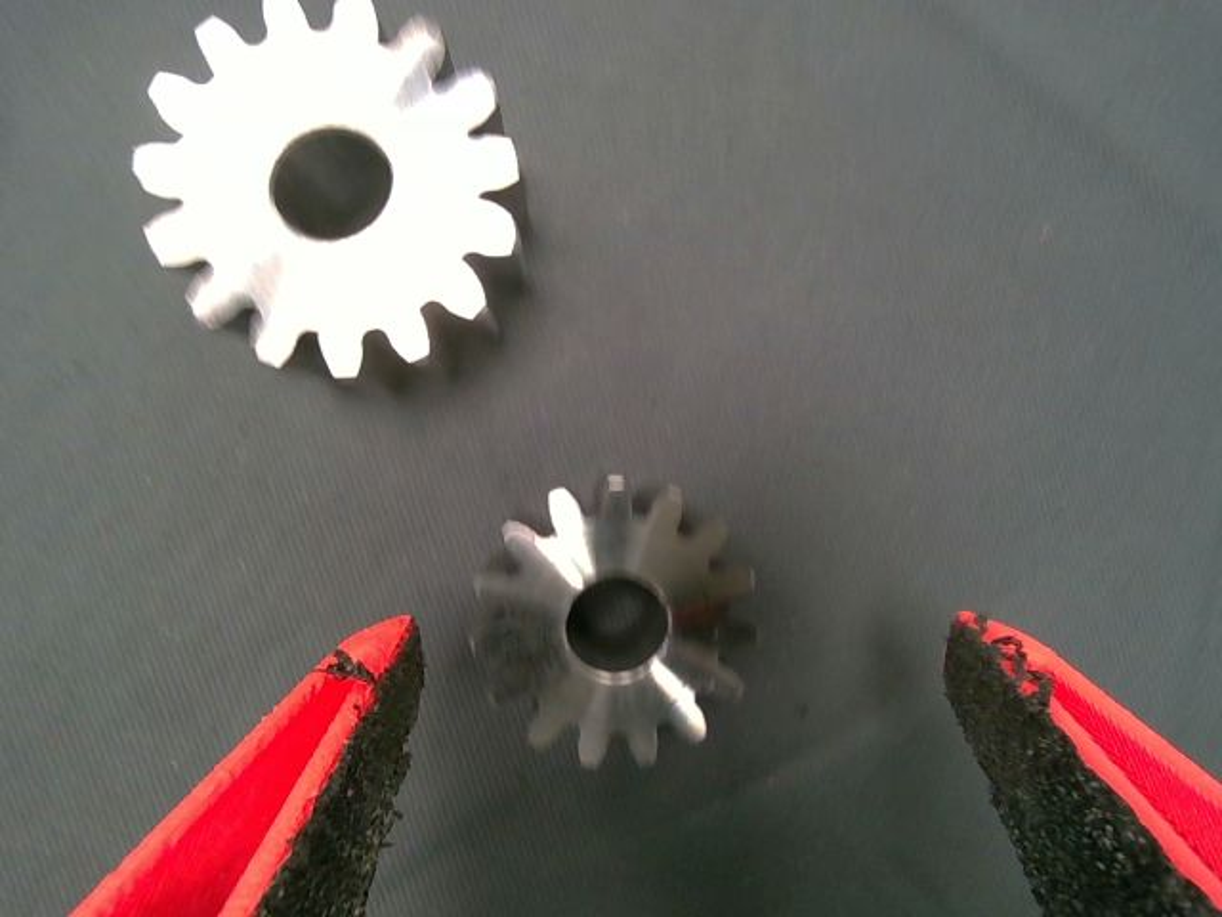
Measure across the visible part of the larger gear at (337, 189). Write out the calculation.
Real span ≈ 4.5 cm
Opposite edges: (146, 189), (501, 189)
Span in pixels = 501 − 146 = 355 px
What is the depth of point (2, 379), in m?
0.12
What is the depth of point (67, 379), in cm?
12.0
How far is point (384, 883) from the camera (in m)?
0.13
